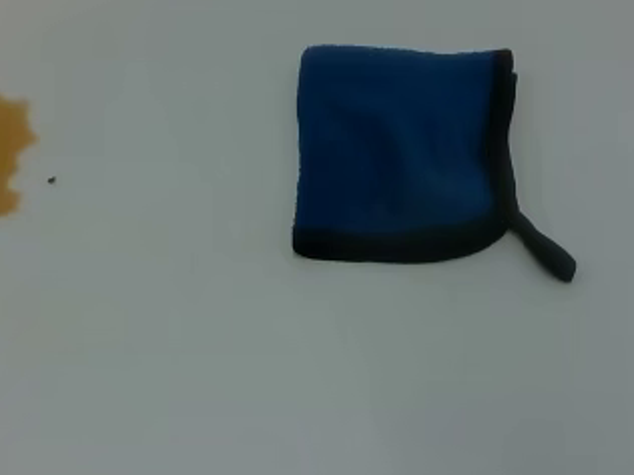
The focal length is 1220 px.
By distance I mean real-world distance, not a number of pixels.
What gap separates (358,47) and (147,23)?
0.114 meters

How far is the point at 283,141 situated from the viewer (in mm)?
599

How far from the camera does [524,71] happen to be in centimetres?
62.0

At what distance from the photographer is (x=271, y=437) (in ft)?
1.664

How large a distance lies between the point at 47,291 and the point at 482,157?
212mm

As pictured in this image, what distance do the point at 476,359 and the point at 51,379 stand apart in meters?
0.185

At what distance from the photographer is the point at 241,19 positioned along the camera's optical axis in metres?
0.648

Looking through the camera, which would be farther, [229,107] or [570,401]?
[229,107]

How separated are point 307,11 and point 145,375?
0.750 ft

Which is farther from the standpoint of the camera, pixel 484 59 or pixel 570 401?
pixel 484 59

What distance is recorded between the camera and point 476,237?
55.8 centimetres

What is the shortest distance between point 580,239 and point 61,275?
0.781ft

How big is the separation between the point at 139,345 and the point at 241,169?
0.350 feet

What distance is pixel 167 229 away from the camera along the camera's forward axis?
571 millimetres

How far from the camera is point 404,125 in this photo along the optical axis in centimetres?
59.3

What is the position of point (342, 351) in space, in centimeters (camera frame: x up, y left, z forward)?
(-5.0, -1.1, 53.0)

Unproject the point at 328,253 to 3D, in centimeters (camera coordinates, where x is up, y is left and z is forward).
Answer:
(-0.7, -0.5, 55.8)

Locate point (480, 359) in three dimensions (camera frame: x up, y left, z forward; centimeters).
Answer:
(-5.3, -7.0, 52.6)

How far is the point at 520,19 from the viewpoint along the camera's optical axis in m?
0.640

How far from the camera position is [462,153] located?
582mm
